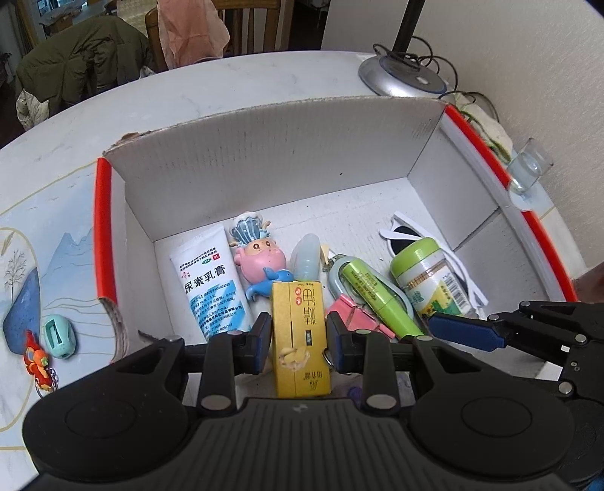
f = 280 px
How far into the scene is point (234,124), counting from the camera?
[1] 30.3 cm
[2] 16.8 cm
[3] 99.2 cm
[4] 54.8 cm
[2]
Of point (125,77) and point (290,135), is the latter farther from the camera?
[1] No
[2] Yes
[1]
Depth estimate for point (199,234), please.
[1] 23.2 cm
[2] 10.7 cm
[1]
